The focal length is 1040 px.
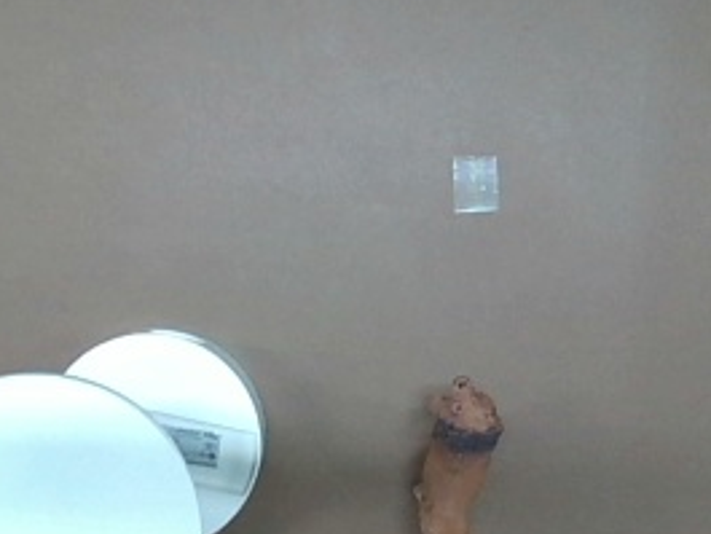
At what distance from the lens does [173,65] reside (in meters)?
0.57

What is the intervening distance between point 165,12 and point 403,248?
181mm

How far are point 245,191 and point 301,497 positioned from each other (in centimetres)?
17.2

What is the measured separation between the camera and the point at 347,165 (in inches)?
22.48

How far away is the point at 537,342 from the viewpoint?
22.72 inches

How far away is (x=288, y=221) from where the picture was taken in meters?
0.57

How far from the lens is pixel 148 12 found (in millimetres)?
565

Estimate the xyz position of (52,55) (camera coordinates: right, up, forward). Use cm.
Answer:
(-16.5, 11.5, 56.3)

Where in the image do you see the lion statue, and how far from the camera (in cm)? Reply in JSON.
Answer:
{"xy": [454, 473], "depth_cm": 52.8}

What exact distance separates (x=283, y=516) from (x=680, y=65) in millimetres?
326

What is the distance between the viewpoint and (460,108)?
57.3 centimetres

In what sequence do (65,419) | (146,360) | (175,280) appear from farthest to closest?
(175,280)
(146,360)
(65,419)

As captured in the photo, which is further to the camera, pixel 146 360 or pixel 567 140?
pixel 567 140

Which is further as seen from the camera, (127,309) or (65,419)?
(127,309)

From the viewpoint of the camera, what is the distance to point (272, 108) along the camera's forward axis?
0.57 metres

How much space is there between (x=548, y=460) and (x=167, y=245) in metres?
0.24

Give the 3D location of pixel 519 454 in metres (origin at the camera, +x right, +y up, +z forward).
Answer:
(0.090, -0.104, 0.578)

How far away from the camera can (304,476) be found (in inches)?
22.57
